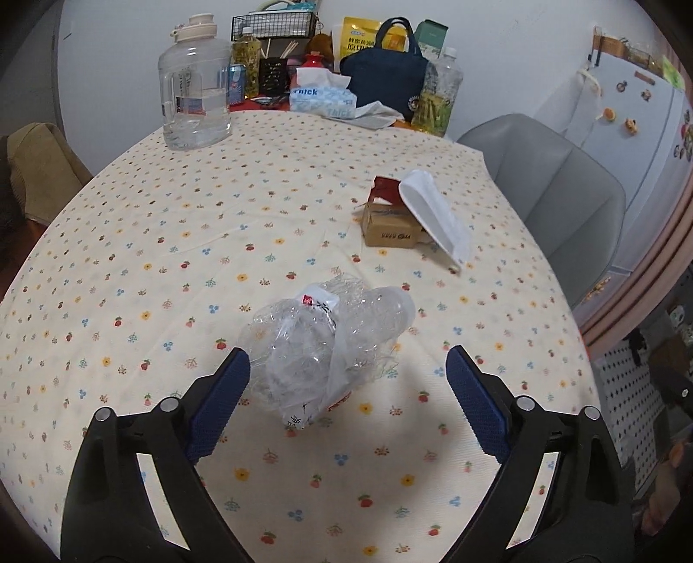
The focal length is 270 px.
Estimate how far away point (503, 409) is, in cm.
6.2
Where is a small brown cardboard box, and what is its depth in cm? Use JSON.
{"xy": [386, 225], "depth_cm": 21.4}
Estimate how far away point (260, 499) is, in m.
0.10
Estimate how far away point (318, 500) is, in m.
0.10
